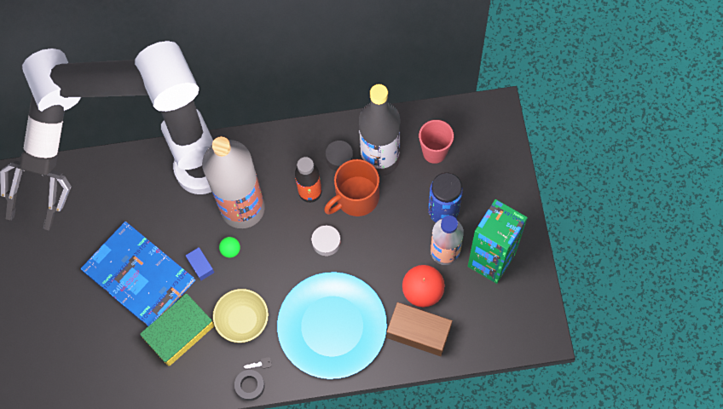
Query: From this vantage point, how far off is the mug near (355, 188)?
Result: 2.28 m
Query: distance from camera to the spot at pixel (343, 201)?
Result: 2.22 m
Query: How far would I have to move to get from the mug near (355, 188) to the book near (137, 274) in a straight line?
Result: 0.45 m
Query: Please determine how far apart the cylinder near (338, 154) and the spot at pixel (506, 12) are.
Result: 1.31 m
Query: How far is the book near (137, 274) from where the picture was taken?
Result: 2.22 m
